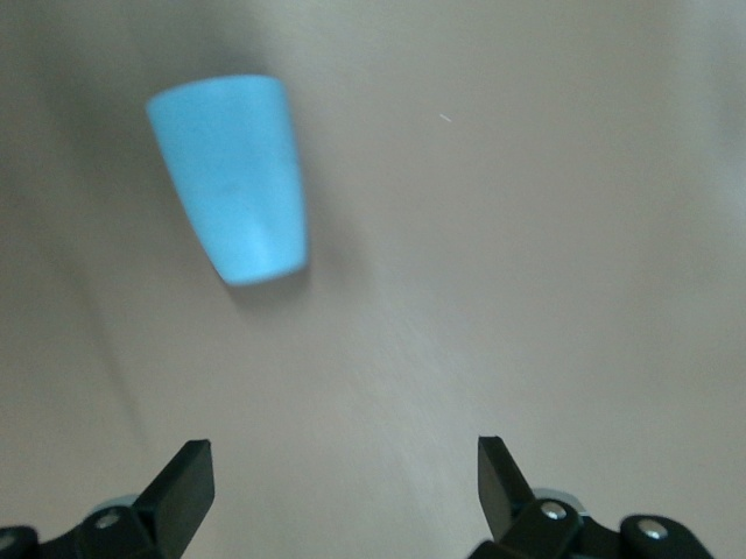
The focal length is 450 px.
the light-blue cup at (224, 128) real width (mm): 69
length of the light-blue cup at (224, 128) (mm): 111
